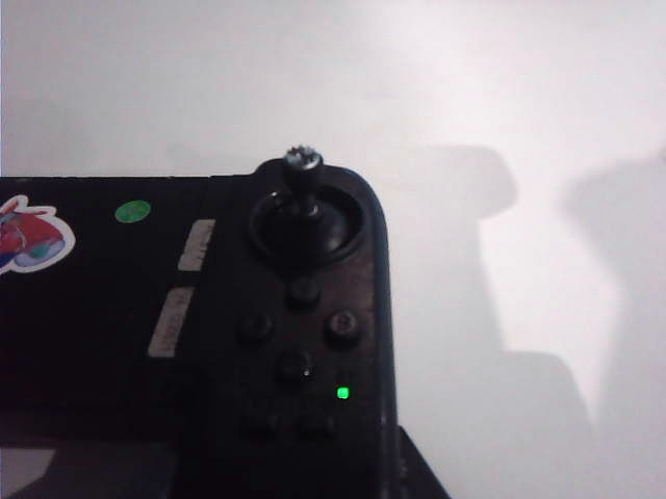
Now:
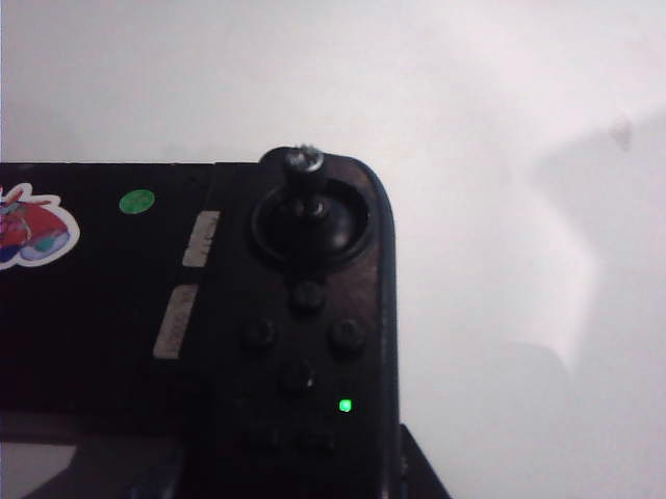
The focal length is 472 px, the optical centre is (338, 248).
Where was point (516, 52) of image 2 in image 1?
[569, 68]
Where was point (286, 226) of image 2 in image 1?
moved
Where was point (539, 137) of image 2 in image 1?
[594, 152]
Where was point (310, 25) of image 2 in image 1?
[362, 34]
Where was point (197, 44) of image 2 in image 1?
[251, 48]
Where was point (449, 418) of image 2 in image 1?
[510, 427]
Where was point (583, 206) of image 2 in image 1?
[641, 222]
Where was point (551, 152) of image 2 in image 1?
[606, 167]
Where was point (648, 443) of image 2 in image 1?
out of view
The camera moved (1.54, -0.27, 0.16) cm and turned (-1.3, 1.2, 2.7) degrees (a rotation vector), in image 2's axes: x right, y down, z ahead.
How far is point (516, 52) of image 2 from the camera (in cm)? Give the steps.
Match in image 1: (569, 68)
Lens distortion: small
With the camera's turn undone = (569, 68) rotated by (1.3, -1.2, -2.7) degrees = (550, 47)
Disparity in x = 550 - 516 = 34 px
Pixels from centre = 550 - 338 = 212 px
Depth = (focal length · move right - pixels from centre · move ahead) / disparity = (472 · 1.54 - 212 · 0.16) / 34 = (726.88 - 33.92) / 34 = 692.96 / 34 = 20.4 cm
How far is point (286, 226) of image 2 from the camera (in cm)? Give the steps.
Match in image 1: it moved, so can't triangulate
Depth ≈ 11.1 cm
